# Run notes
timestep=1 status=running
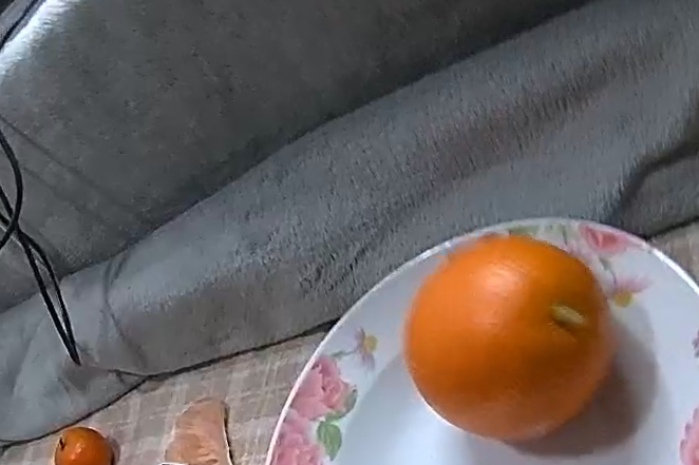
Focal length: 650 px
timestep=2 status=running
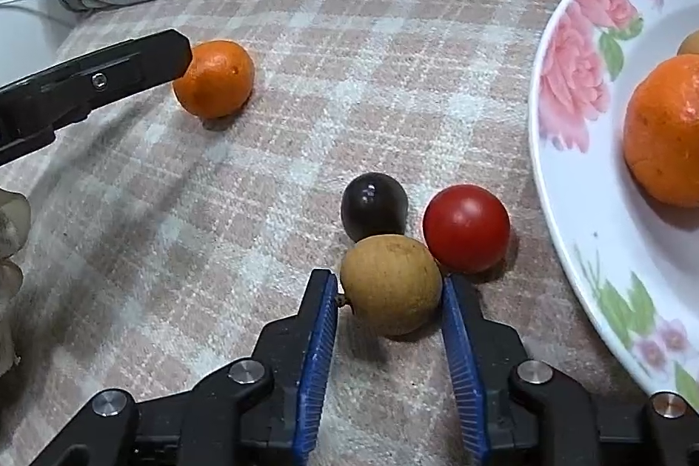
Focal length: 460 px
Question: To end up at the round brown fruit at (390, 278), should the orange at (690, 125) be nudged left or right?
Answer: left

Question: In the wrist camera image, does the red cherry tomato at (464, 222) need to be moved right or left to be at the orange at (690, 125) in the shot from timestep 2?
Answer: right

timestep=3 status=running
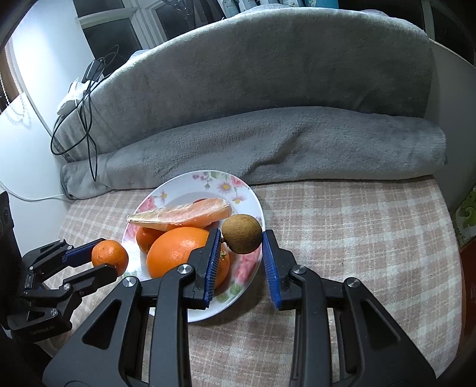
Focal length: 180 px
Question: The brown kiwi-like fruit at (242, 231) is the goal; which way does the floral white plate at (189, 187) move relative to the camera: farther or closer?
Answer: closer

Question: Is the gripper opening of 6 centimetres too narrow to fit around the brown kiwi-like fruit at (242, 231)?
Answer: no

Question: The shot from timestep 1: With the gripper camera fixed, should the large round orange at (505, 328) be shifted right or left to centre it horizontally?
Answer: left

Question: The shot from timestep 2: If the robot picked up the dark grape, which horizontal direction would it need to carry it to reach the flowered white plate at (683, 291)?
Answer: right

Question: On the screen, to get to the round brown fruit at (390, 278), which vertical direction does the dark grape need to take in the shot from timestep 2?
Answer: down

